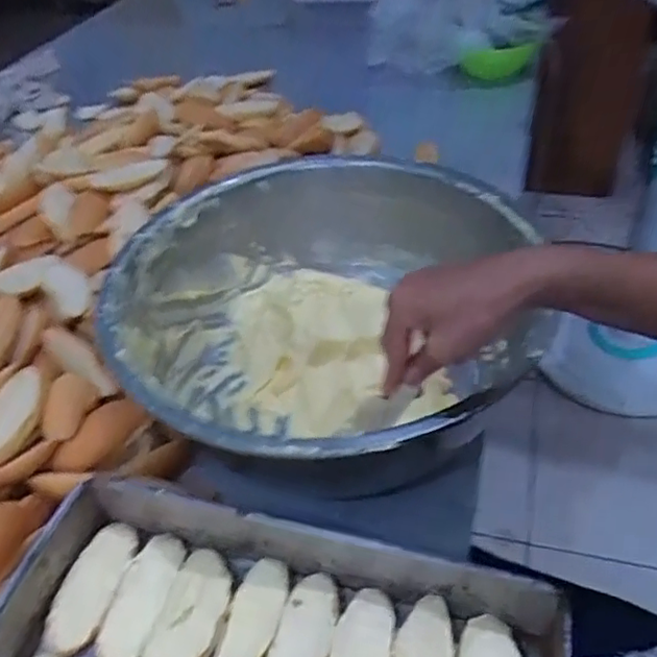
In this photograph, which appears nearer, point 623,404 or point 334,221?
point 334,221

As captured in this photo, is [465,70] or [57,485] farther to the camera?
[465,70]

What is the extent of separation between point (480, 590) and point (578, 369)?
3.003 feet

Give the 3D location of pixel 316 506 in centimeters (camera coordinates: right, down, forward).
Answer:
(-1.0, 14.8, 53.3)

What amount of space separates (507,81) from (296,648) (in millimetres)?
1284

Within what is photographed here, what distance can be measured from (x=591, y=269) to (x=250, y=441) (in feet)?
0.80

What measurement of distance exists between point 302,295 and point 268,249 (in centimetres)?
10.9

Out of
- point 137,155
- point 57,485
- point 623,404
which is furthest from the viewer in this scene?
point 623,404

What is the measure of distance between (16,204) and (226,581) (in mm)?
471

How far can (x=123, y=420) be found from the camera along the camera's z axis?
549 mm

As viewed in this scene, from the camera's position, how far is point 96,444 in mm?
549

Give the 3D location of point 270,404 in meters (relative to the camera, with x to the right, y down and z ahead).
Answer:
(-0.056, 0.074, 0.623)

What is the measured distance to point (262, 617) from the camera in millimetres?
453

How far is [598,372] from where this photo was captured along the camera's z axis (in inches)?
49.69

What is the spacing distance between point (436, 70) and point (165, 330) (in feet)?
2.99

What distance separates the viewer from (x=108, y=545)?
49.9 centimetres

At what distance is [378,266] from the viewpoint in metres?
0.74

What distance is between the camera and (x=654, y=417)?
1.31 metres

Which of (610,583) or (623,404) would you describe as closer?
(610,583)

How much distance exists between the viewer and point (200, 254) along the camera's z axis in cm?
68.0

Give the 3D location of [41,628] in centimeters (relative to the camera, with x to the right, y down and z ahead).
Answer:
(-20.5, 21.4, 45.6)

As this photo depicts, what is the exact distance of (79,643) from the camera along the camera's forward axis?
17.94 inches

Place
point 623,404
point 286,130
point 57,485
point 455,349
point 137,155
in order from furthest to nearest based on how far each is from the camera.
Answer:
1. point 623,404
2. point 286,130
3. point 137,155
4. point 57,485
5. point 455,349
